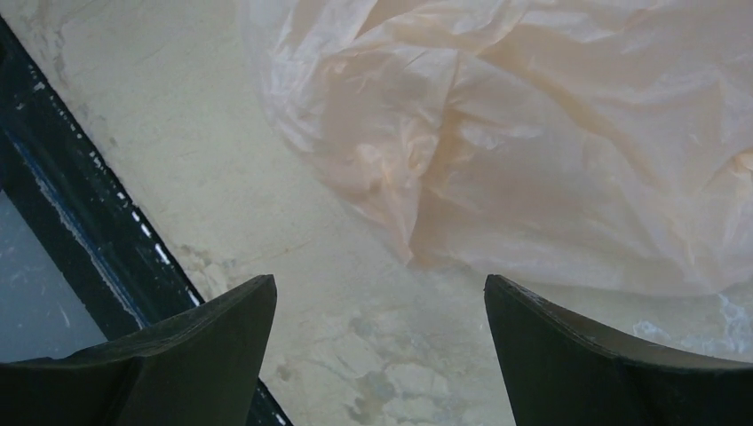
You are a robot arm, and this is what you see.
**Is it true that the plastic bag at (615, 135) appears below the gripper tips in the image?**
no

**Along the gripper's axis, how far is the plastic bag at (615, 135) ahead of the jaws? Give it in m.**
0.076 m

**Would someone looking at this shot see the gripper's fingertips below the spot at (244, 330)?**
no

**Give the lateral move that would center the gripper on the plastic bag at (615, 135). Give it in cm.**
11.7 cm right

